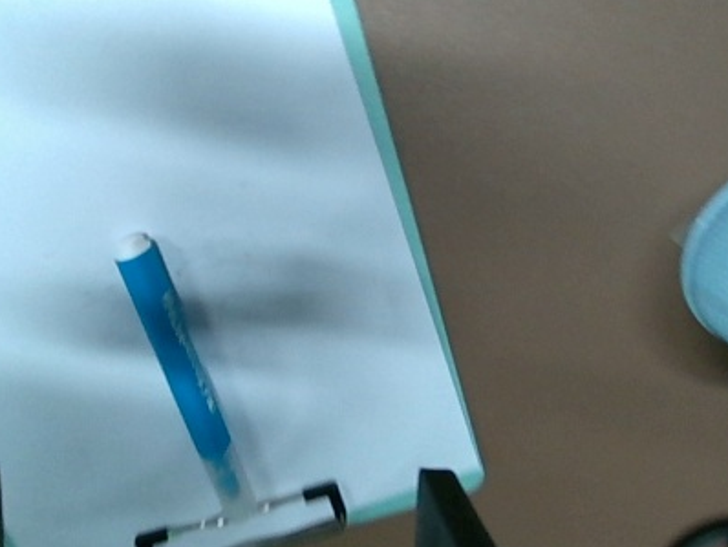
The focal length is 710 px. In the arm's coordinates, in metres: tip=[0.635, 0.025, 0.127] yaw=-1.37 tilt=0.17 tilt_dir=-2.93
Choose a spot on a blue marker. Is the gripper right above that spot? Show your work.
Blue marker: pixel (138, 260)
Going straight down, the gripper lands at: (231, 290)
Offset right in the image ≈ -0.034 m
Offset up in the image ≈ 0.017 m
Image right, in the arm's axes = (cos(yaw), sin(yaw)) = (cos(-1.37), sin(-1.37)) = (0.199, -0.980)
Image up, in the arm's axes = (-sin(yaw), cos(yaw)) = (0.980, 0.199)
Move = offset right * image right + offset up * image up = -0.034 * (0.199, -0.980) + 0.017 * (0.980, 0.199) = (0.010, 0.037) m
New position = tip + move = (0.635, 0.025) + (0.010, 0.037) = (0.645, 0.062) m
Distance to move = sqrt(0.010^2 + 0.037^2) = 0.038 m
Lined up (within 0.02 m)? 0.038 >= 0.02, so no
